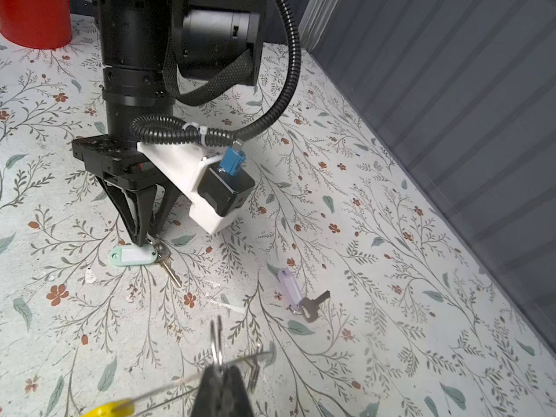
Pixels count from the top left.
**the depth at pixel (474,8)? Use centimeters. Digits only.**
55.8

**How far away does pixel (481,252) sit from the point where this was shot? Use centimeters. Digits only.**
58.0

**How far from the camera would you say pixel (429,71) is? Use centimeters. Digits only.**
62.2

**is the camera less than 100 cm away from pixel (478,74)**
yes

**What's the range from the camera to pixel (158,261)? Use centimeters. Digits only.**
29.8

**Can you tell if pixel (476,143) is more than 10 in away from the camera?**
yes

